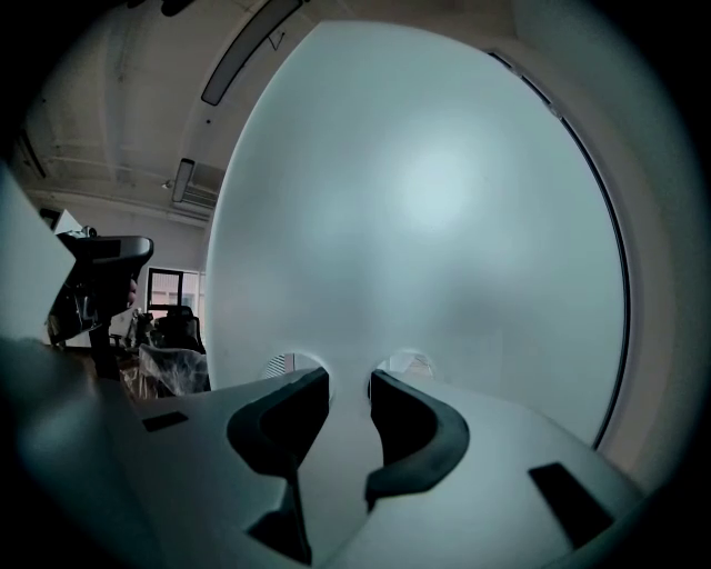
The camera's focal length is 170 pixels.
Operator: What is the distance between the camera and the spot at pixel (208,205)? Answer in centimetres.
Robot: Somewhere near 265.7 centimetres.
